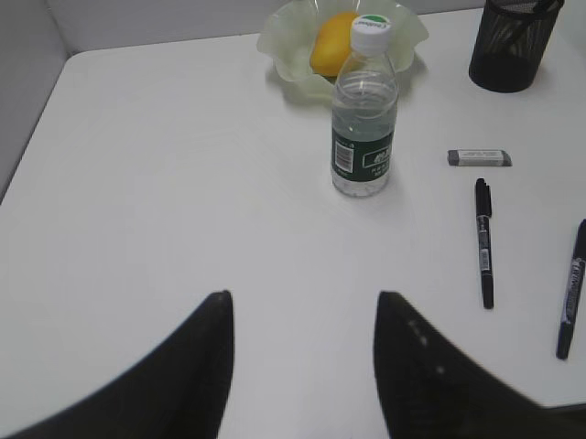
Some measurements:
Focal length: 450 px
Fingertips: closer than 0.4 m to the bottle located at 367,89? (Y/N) Y
